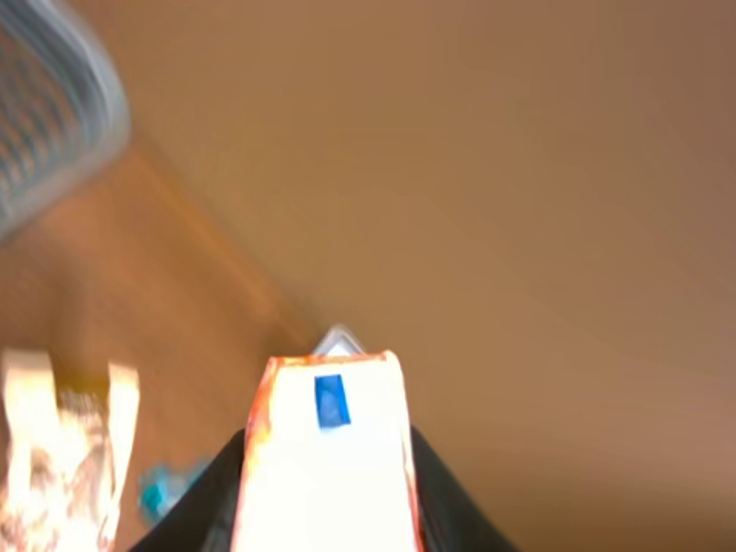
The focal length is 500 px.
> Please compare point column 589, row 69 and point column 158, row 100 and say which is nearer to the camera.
point column 589, row 69
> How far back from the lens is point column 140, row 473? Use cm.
approx. 54 cm
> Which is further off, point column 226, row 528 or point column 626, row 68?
point column 626, row 68
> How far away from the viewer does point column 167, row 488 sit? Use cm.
approx. 56 cm
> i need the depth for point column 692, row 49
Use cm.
approx. 48 cm
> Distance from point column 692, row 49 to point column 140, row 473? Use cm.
approx. 71 cm
